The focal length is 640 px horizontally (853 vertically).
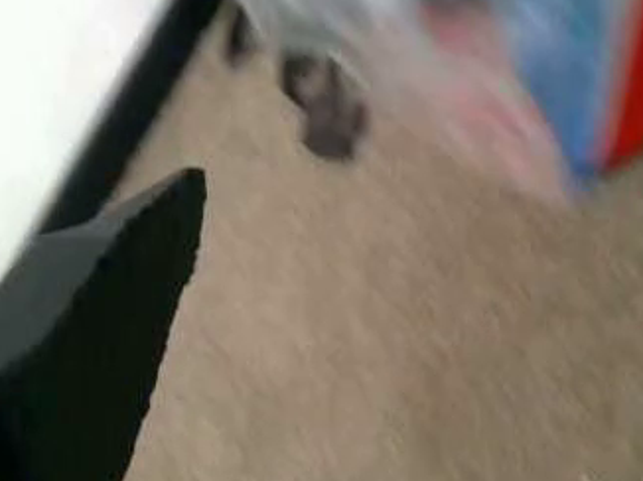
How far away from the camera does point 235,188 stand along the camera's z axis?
0.57 m

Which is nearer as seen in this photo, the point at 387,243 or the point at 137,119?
the point at 387,243

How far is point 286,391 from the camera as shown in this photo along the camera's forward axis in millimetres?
470

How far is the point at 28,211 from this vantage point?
61.3 centimetres

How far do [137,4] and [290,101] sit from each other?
167mm

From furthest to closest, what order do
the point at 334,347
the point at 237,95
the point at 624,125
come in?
the point at 237,95 → the point at 334,347 → the point at 624,125

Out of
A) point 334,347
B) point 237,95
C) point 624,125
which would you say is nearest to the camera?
point 624,125

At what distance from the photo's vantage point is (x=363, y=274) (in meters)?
0.46

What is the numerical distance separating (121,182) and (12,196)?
0.10 meters

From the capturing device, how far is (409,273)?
0.44 metres

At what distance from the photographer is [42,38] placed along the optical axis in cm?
56.8

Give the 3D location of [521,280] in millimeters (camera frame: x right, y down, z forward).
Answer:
(128, 19, 393)

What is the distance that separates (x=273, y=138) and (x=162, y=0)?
0.528 ft

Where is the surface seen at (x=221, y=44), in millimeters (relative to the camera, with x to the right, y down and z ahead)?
(-95, -146, 640)

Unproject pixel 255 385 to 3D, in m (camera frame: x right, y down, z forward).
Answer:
(-0.046, 0.080, 0.488)

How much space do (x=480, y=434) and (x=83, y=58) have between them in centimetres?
42.8

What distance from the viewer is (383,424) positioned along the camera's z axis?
41.8cm

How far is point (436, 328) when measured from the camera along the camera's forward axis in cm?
41.7

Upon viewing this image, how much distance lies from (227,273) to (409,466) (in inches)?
8.28

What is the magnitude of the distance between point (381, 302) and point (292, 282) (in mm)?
81

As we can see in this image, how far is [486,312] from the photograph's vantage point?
15.78 inches

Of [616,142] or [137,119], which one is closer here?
[616,142]

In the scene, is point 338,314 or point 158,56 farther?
point 158,56
